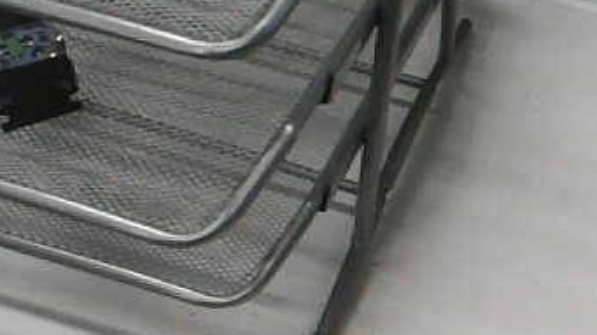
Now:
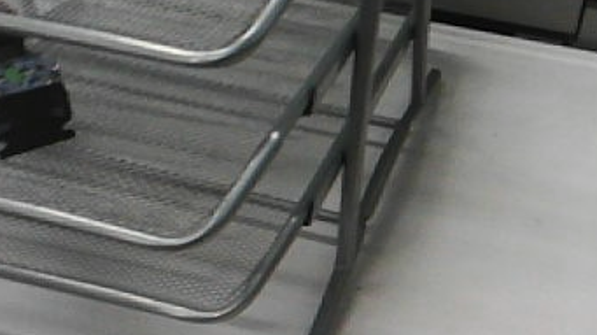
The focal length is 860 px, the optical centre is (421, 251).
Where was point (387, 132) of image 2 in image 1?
[413, 91]
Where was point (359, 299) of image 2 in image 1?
[376, 275]
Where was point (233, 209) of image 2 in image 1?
[244, 206]
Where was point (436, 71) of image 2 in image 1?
[467, 21]
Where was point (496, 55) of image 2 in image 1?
[532, 3]
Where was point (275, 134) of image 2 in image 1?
[290, 126]
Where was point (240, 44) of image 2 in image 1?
[251, 37]
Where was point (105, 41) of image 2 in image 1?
[112, 24]
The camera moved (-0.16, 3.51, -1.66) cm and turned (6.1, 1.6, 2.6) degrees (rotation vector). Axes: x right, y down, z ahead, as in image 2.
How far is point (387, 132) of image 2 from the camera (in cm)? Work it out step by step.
Same point in image 1: (413, 91)
Lens distortion: small
Corrected for the turn = (413, 91) rotated by (-6.1, -1.6, -2.6) degrees = (384, 185)
Disparity in y = 185 − 132 = 53 px
Pixels from centre = 185 − 251 = -66 px
Depth = (focal length × move down − pixels from centre × move ahead) / disparity = (860 × 3.51 − (-66) × (-1.66)) / 53 = (3018.6 − 109.56) / 53 = 2909.04 / 53 = 54.9 cm
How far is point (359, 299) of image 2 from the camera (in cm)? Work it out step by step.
Same point in image 1: (376, 275)
Lens distortion: small
Corrected for the turn = (376, 275) rotated by (-6.1, -1.6, -2.6) degrees = (355, 370)
Disparity in y = 370 − 299 = 71 px
Pixels from centre = 370 − 251 = 119 px
Depth = (focal length × move down − pixels from centre × move ahead) / disparity = (860 × 3.51 − 119 × (-1.66)) / 71 = (3018.6 − (-197.54)) / 71 = 3216.14 / 71 = 45.3 cm
